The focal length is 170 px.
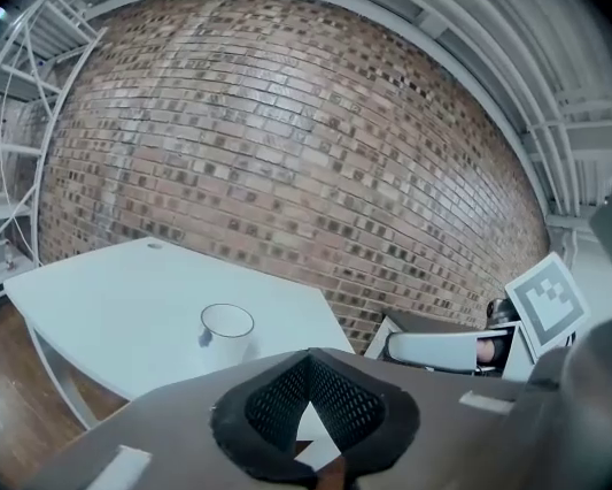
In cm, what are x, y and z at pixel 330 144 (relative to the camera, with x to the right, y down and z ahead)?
(10.2, -42.2, 67.4)

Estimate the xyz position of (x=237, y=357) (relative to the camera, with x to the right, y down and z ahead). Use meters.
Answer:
(-0.096, 0.156, 0.204)

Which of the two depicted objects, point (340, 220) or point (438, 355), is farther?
point (340, 220)

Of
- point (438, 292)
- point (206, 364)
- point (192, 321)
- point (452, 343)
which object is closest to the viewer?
point (452, 343)

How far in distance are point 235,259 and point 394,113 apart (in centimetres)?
100.8

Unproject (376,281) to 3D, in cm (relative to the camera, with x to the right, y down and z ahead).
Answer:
(34.7, 17.6, 81.4)

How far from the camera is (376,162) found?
0.71 metres

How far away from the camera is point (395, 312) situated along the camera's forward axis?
32.96 inches

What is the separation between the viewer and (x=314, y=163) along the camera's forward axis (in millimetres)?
679

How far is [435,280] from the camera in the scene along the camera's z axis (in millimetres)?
883

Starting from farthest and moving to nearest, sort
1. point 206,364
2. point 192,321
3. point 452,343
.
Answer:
1. point 192,321
2. point 206,364
3. point 452,343

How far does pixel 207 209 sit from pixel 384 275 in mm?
859

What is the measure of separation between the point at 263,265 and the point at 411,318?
32.50 inches

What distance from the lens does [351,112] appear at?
66.2 centimetres

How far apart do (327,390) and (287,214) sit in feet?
2.16

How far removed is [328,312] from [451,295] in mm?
971

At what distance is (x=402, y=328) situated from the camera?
67.5 centimetres

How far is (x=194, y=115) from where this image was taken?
0.56 m

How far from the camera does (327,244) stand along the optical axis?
743 millimetres

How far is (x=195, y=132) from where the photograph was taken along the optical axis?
1.902 feet

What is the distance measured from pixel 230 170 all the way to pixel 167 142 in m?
0.33

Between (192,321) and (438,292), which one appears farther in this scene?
(438,292)

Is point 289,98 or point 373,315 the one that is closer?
point 289,98
